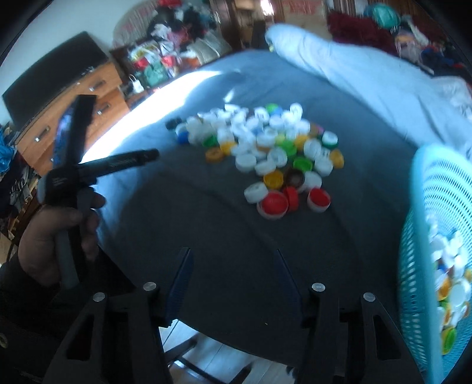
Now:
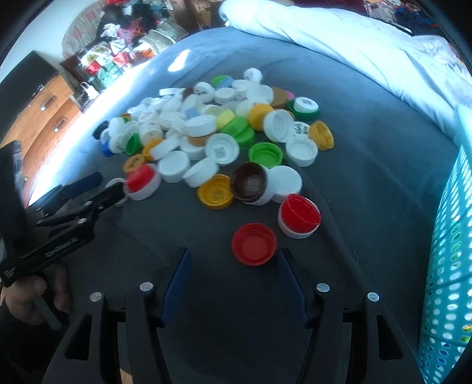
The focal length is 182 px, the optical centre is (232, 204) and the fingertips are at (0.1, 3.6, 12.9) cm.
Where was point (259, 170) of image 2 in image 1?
[300, 171]
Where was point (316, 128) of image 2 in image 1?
[334, 153]
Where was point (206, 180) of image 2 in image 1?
[268, 173]
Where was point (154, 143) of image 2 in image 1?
[228, 144]
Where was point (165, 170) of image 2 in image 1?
[240, 162]
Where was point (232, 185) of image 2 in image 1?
[283, 178]
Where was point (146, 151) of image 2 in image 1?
[224, 148]
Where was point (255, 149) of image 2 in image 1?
[297, 161]
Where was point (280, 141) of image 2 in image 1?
[312, 158]
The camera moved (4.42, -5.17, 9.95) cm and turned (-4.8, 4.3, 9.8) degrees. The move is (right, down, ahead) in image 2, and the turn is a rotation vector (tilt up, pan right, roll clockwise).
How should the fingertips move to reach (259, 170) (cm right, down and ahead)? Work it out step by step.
In image 1: (300, 171)
Lens distortion: too large to triangulate
Depth ≈ 13.2 cm
Right of the camera = (x − centre x) × depth / focal length = (259 − 232) × 13.2 / 182 = 2.0 cm
Down from the camera = (y − centre y) × depth / focal length = (170 − 204) × 13.2 / 182 = -2.5 cm
Offset = (right, down, depth) − fingertips = (2.0, -2.5, 13.2) − (0.1, 3.6, 12.9) = (1.9, -6.1, 0.3) cm
Between the fingers? no
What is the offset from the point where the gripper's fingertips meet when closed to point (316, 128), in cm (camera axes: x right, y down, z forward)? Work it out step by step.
In image 1: (334, 153)
Lens distortion: too large to triangulate
Depth ≈ 15.6 cm
Right of the camera ≈ 8.4 cm
Down from the camera ≈ -7.6 cm
Offset = (right, down, depth) − fingertips = (8.4, -7.6, 15.6) − (0.1, 3.6, 12.9) = (8.3, -11.2, 2.7) cm
Between the fingers? no
